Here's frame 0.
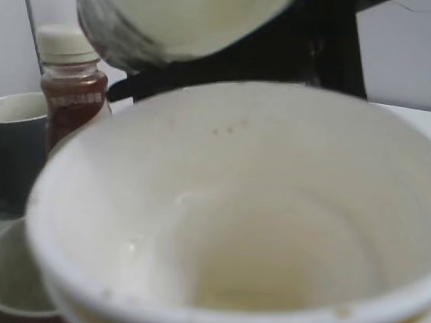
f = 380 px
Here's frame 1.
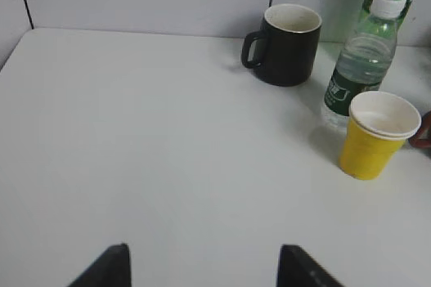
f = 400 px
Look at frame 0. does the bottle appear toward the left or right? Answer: left
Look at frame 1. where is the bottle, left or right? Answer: right
